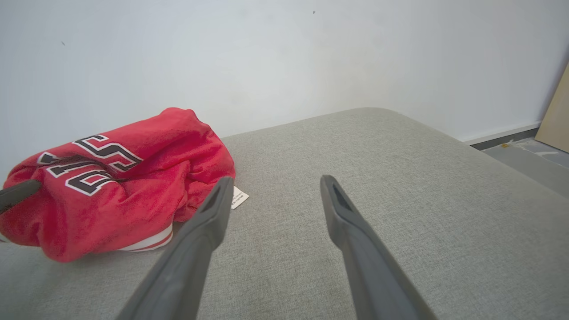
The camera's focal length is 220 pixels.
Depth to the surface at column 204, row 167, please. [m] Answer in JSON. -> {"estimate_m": 0.26}
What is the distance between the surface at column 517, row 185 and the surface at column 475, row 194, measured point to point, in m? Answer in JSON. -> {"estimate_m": 0.06}
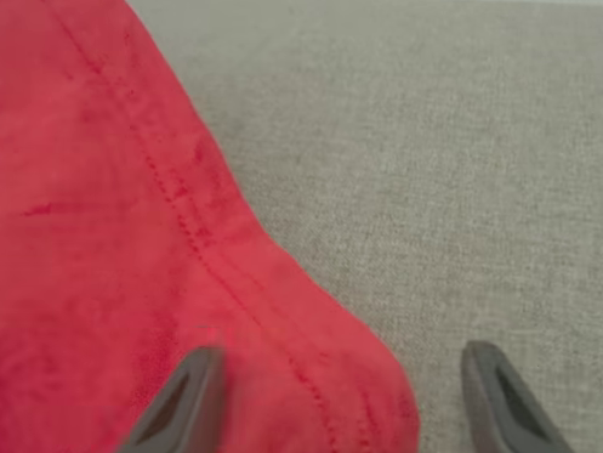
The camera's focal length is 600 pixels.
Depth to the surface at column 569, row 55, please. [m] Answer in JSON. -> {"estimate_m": 0.24}
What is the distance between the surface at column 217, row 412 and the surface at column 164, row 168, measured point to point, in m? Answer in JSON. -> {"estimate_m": 0.08}
